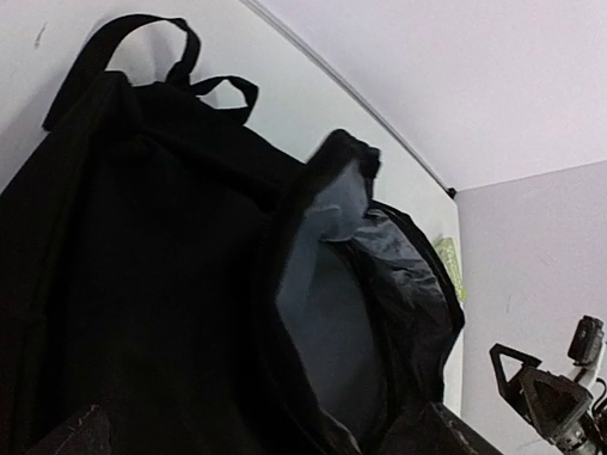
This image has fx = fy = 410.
Distance of the point at x=531, y=217 relative to the bag at x=123, y=300? Reply in plain English. The distance from the bag at x=123, y=300 to the point at x=531, y=217 is 94.9 cm.
Distance of the point at x=108, y=40 relative to the point at x=474, y=375? Reply in plain English. The distance from the point at x=474, y=375 to the point at x=108, y=40 is 95.9 cm.
Distance of the point at x=267, y=49 relative to the point at x=172, y=34? Reply in plain English. The distance from the point at x=172, y=34 to the point at x=267, y=49 is 14.3 cm.
Distance of the point at x=123, y=271 relative to the point at x=102, y=250? Reply in plain English. The distance from the point at x=102, y=250 to the point at x=123, y=271 is 1.9 cm.
I want to know how far the bag at x=123, y=300 is from the camera. Reply in plain English. The bag at x=123, y=300 is at a depth of 22.3 cm.
The point at x=108, y=40 or the point at x=123, y=271, which one's closer? Reply in plain English. Checking the point at x=123, y=271 against the point at x=108, y=40, the one with less depth is the point at x=123, y=271.
